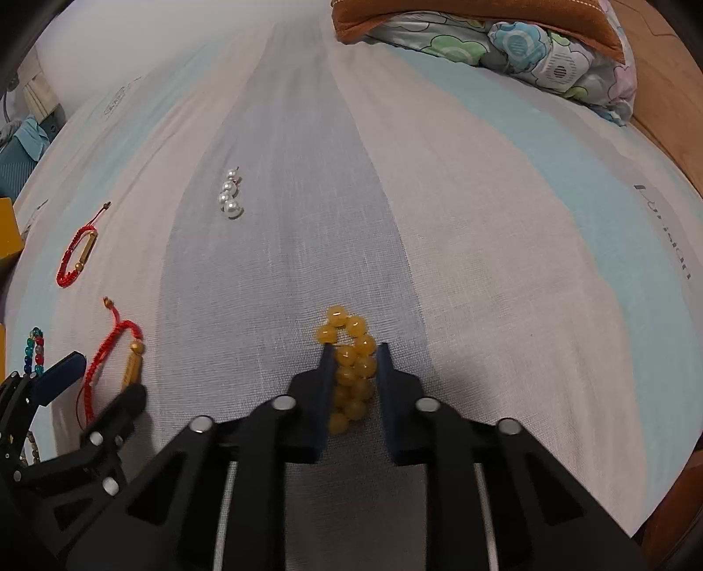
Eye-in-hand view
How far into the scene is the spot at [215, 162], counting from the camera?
about 7.7 inches
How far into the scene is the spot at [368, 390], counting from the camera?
about 4.3 inches
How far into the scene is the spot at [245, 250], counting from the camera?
about 5.8 inches
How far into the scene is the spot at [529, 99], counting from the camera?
about 12.1 inches
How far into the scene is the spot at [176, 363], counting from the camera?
about 4.5 inches
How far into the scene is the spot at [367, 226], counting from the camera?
about 6.1 inches
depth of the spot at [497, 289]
about 5.3 inches
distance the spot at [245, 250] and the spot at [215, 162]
about 4.6 inches
